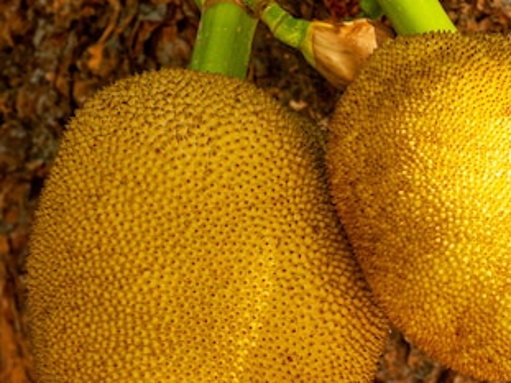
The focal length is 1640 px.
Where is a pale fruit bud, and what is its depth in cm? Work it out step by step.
Location: (344, 48)
Edge pixels: (308, 59), (390, 30)
Apparent size = √((390 - 308)² + (59 - 30)²) = 87 px
Physical size ≈ 6.1 cm
Depth = focal length · physical size / apparent size = 1640 · 6.1 / 87 = 115.0 cm
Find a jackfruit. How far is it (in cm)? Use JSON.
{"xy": [196, 293], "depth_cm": 106.6}
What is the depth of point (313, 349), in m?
1.09
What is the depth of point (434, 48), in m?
1.08
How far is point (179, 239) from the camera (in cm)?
107.1
